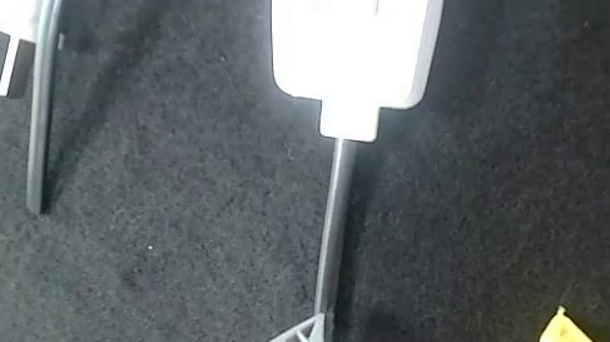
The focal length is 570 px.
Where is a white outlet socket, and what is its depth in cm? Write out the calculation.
Location: (355, 20)
Edges: (272, 46), (434, 46)
Size in the image = 434 - 272 = 162 px
True size ≈ 3.1 cm
Distance = focal length * true size / size in the image = 570 * 3.1 / 162 = 10.9 cm
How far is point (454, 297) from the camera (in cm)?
12.4
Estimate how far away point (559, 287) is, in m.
0.117
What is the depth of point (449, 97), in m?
0.119
